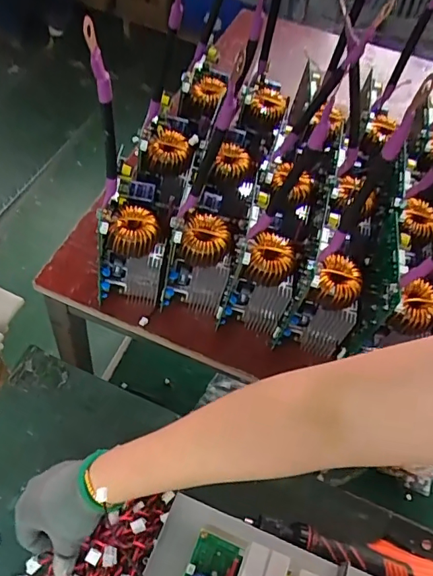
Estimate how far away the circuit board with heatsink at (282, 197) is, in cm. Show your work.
Opposite edges: (339, 66), (277, 338)
Real size ≈ 35.1 cm
Size in the image = √((339 − 277)² + (338 − 66)²) = 279 px
Focal length ≈ 490 px
Depth = focal length × real size / size in the image = 490 × 35.1 / 279 = 61.6 cm
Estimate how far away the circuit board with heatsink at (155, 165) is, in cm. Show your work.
Opposite edges: (205, 55), (124, 294)
Real size ≈ 32.5 cm
Size in the image = √((205 − 124)² + (294 − 55)²) = 252 px
Depth = focal length × real size / size in the image = 490 × 32.5 / 252 = 63.2 cm
